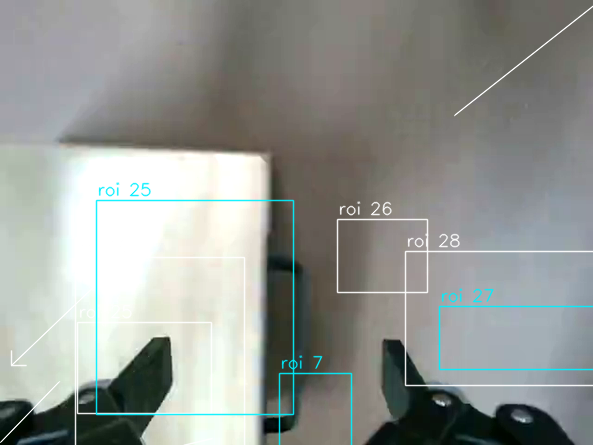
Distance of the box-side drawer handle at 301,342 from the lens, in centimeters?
about 48.9cm

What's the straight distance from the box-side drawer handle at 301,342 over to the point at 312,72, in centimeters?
about 34.4cm

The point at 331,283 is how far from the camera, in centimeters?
about 47.3cm

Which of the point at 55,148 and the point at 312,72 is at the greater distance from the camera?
the point at 312,72

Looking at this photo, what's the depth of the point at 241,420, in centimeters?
about 27.3cm

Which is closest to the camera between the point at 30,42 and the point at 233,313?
the point at 233,313

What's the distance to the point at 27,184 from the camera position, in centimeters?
about 22.7cm

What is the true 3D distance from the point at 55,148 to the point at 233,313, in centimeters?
about 15.8cm

